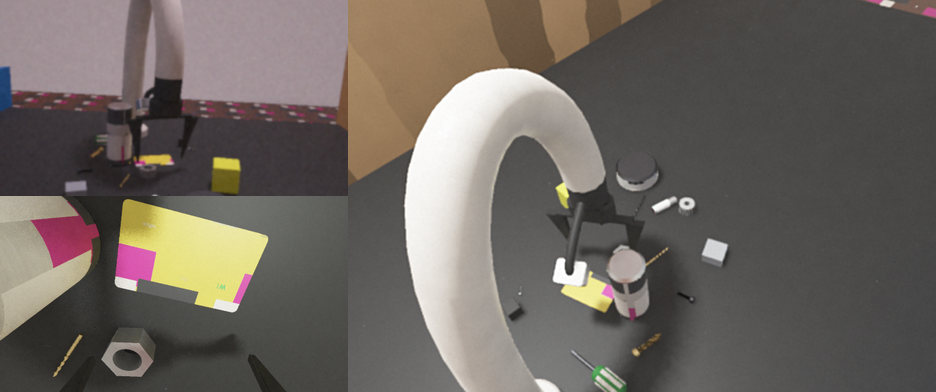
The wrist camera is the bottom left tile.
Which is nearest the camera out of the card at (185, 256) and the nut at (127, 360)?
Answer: the card
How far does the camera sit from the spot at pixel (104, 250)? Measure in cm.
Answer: 11.2 cm
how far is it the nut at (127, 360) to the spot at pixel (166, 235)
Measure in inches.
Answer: 3.9 in
